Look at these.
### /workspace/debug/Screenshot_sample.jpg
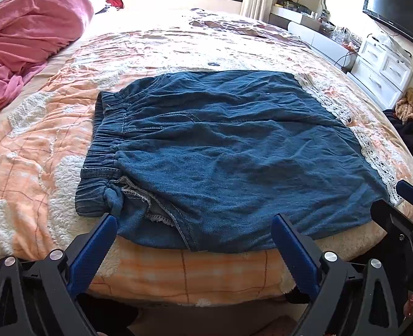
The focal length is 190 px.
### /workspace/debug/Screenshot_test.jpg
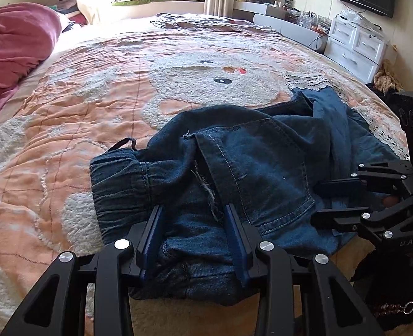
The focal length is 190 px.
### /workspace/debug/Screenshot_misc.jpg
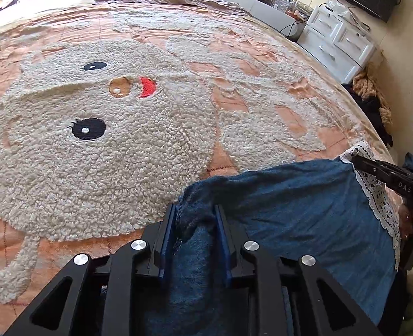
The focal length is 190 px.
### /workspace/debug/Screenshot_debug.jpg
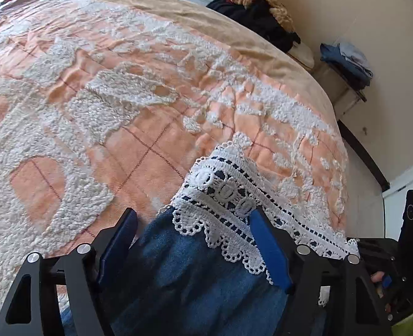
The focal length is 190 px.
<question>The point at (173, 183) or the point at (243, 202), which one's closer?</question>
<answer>the point at (243, 202)</answer>
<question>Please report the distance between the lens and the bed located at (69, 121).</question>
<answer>12.5 centimetres</answer>
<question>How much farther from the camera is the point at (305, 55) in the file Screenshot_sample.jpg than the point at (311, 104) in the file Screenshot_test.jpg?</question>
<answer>47.6 centimetres</answer>
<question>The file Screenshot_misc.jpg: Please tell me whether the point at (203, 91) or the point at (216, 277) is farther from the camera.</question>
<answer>the point at (203, 91)</answer>
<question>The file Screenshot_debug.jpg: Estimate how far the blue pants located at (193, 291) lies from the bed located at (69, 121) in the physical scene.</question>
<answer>15.6 centimetres</answer>
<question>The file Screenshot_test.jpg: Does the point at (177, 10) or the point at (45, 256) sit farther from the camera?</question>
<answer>the point at (177, 10)</answer>
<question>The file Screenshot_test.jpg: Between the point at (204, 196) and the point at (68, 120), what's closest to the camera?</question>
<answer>the point at (204, 196)</answer>
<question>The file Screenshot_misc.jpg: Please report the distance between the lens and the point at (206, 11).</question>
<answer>49.2 centimetres</answer>
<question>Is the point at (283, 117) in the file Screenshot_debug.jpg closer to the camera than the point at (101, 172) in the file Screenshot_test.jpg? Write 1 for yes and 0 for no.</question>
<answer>0</answer>
